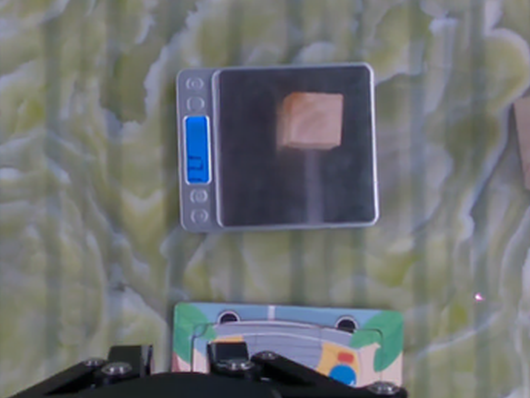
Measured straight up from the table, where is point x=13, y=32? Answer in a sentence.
Its height is 0.0 cm.
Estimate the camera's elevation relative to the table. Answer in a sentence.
It's 45.7 cm up.
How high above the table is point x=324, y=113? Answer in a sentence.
Its height is 4.6 cm.
